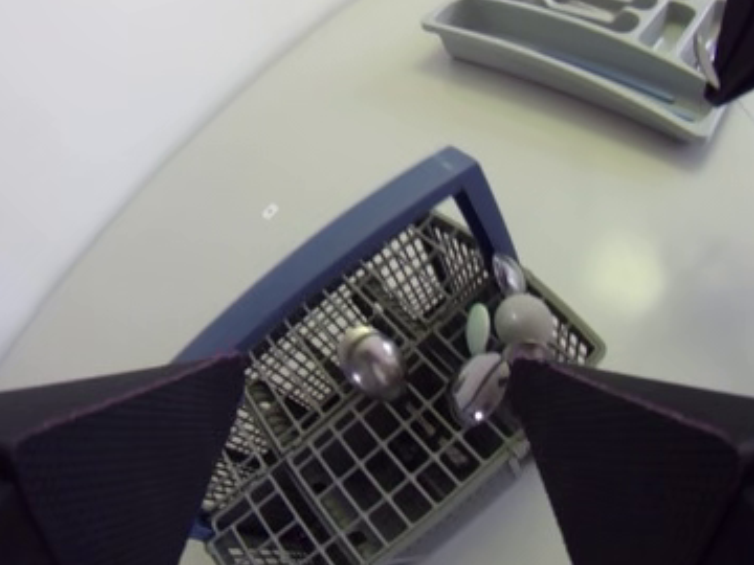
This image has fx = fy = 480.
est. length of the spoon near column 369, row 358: 0.039 meters
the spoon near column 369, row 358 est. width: 0.027 meters
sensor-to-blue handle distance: 0.172 meters
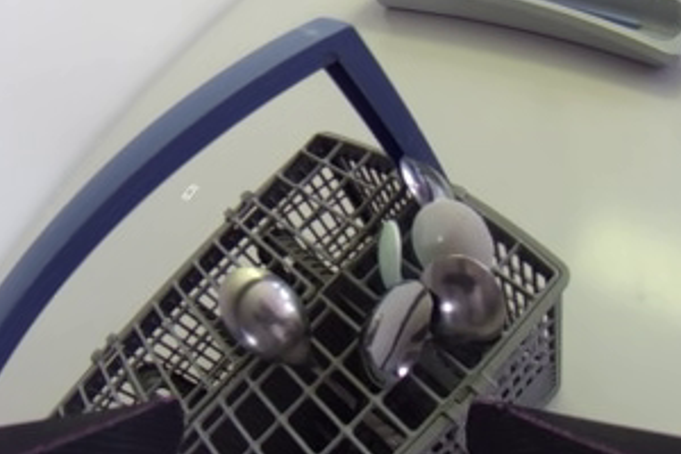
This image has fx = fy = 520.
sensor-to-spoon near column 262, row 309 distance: 0.188 meters
